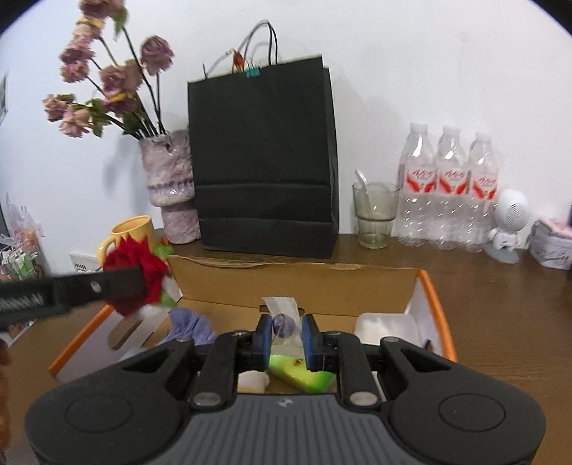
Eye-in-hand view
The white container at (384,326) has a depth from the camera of 0.24 m.
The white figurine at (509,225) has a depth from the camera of 0.36 m.
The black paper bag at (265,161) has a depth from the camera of 0.41 m.
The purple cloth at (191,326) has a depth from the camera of 0.25 m.
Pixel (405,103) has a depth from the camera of 0.39 m.
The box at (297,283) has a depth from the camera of 0.31 m.
